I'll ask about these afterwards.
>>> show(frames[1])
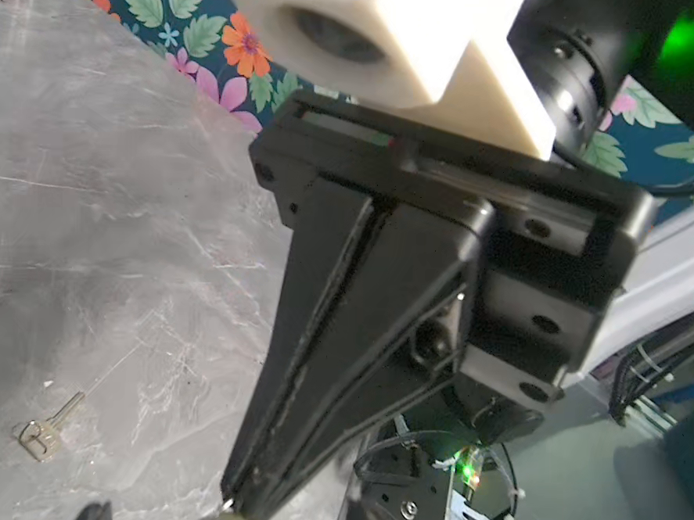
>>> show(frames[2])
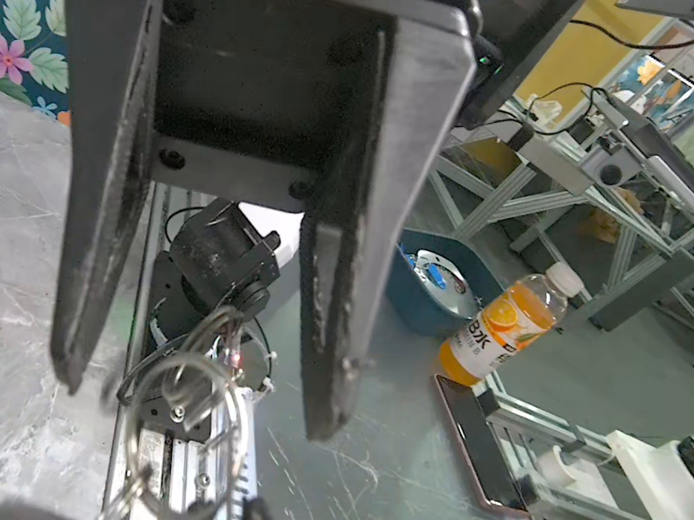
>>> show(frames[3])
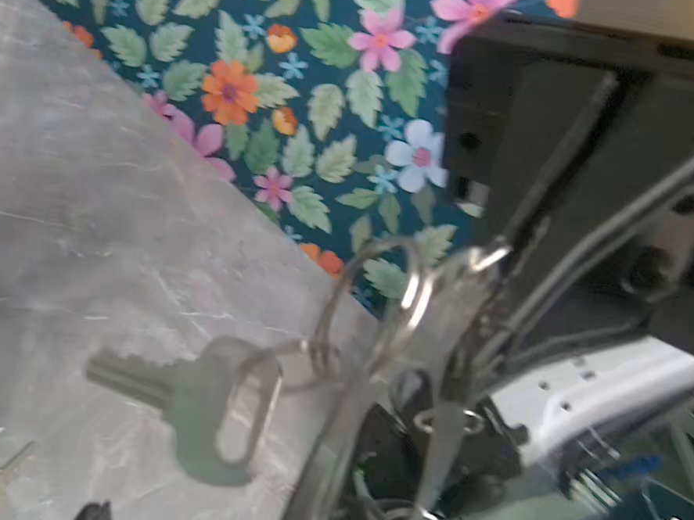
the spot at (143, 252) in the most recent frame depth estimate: 496 millimeters.
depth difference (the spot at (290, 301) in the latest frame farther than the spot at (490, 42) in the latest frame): 461 millimeters.
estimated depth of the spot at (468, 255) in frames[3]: 116 millimeters.
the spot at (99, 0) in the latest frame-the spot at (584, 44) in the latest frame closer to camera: The spot at (584, 44) in the latest frame.
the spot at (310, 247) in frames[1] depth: 139 millimeters.
